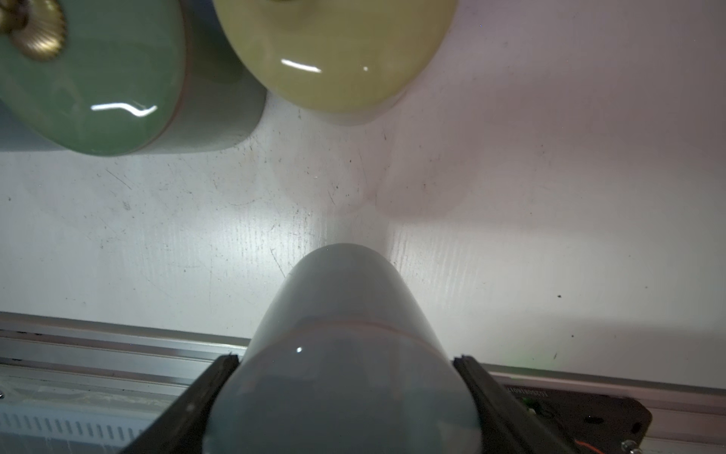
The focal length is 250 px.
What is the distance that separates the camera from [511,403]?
0.076m

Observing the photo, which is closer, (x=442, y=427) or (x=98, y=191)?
(x=442, y=427)

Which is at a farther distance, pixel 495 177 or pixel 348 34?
pixel 495 177

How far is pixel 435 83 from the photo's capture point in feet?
0.533

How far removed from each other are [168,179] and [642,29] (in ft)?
1.052

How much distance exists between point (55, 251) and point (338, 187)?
244 millimetres

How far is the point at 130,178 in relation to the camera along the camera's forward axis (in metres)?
0.191

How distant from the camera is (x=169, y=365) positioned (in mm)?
234

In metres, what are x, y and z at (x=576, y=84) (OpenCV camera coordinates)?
(0.141, -0.083, 0.159)

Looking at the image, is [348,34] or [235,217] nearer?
[348,34]

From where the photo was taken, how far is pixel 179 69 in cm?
9.5

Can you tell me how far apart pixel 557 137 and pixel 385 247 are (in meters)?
0.133

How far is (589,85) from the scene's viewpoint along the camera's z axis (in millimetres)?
158

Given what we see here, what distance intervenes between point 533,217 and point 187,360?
1.012ft

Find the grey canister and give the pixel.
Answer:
(341, 354)

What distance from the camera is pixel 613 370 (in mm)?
210

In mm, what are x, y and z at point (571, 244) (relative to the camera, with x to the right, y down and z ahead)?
(161, 12, 185)

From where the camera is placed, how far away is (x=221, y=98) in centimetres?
12.2
